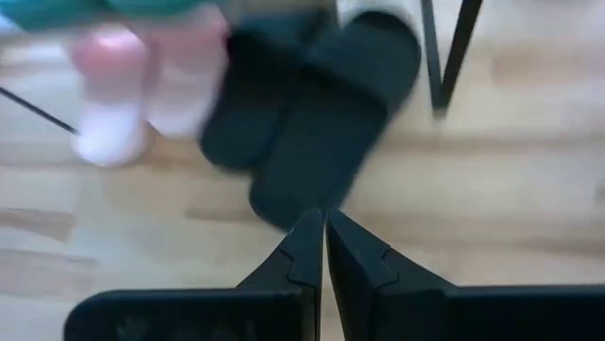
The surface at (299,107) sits 0.29 m from the camera.
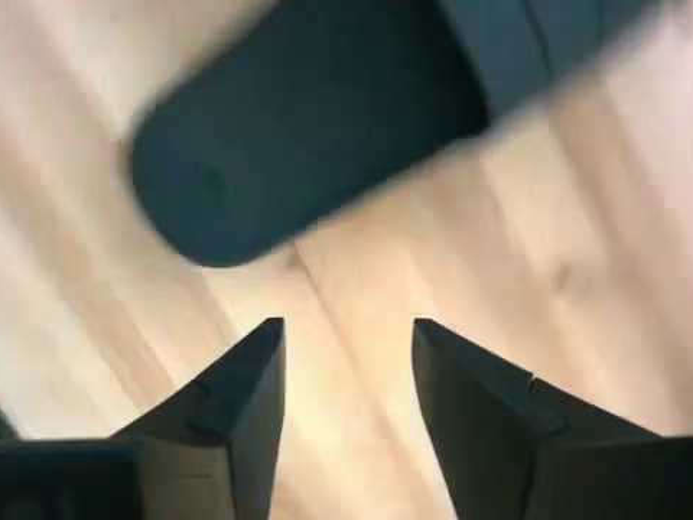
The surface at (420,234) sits 0.21 m from the camera.
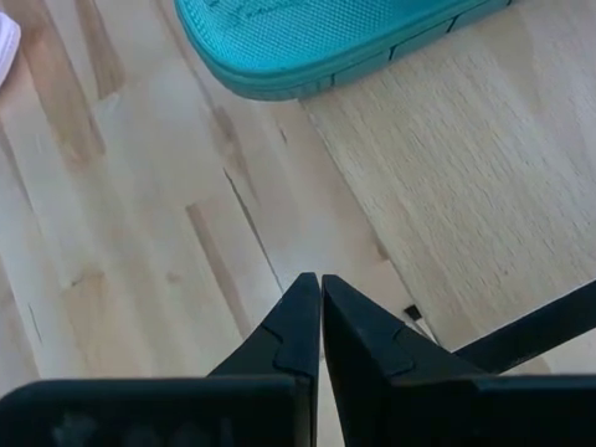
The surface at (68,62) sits 0.37 m from the camera.
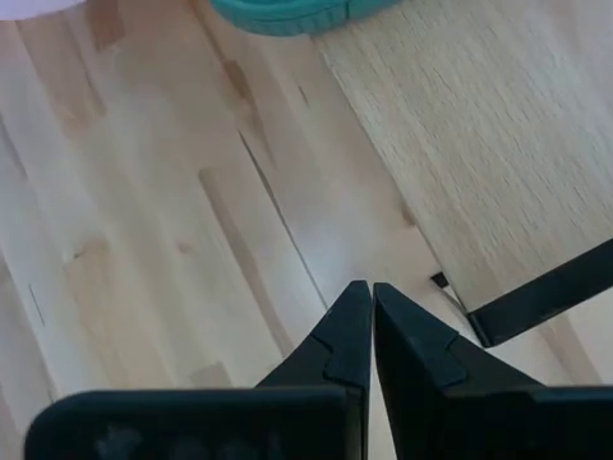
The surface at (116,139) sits 0.34 m from the camera.
